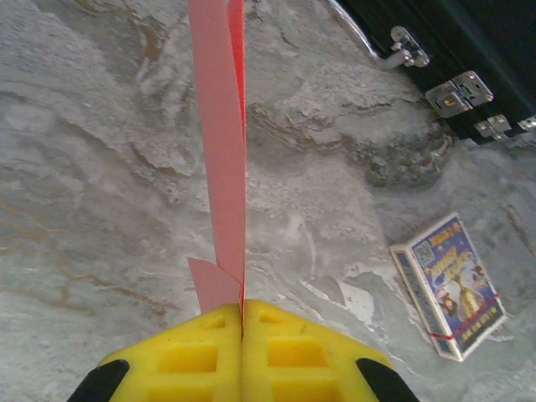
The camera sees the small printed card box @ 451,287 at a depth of 257 millimeters.
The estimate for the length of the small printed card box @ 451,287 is 89 millimeters.
